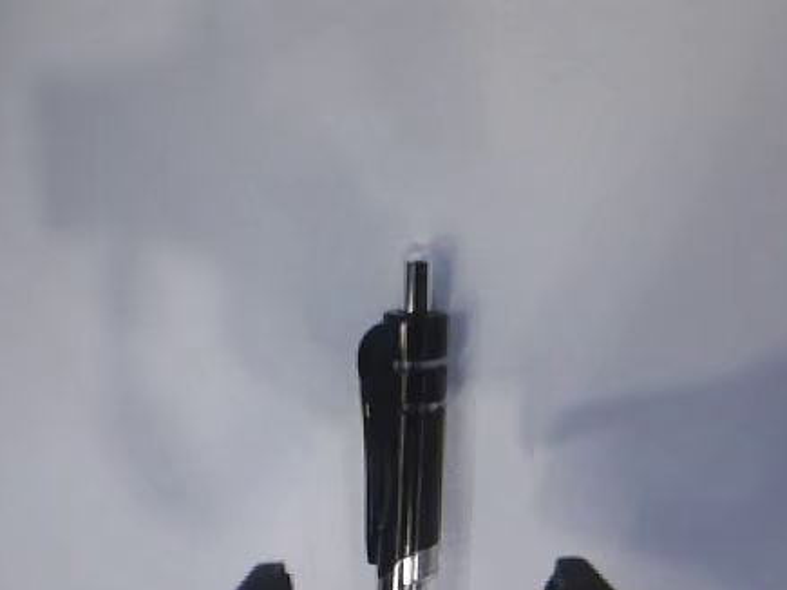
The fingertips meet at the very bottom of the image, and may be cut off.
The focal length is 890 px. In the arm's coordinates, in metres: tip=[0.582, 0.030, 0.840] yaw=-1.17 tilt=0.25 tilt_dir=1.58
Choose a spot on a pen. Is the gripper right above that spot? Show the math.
Pen: at (404, 348)
Going straight down, the gripper lands at: (465, 457)
Error right in the image ≈ -0.010 m
Error up in the image ≈ 0.023 m
Image right, in the arm's axes = (cos(yaw), sin(yaw)) = (cos(-1.17), sin(-1.17)) = (0.390, -0.921)
Image up, in the arm's axes = (-sin(yaw), cos(yaw)) = (0.921, 0.390)
Move = error right · image right + error up · image up = -0.010 · (0.390, -0.921) + 0.023 · (0.921, 0.390) = (0.017, 0.018) m
Target = tip + move = (0.582, 0.030) + (0.017, 0.018) = (0.599, 0.048) m
Length of the move = √(0.017² + 0.018²) = 0.025 m
Lined up (within 0.02 m)? 0.025 ≥ 0.02, so no
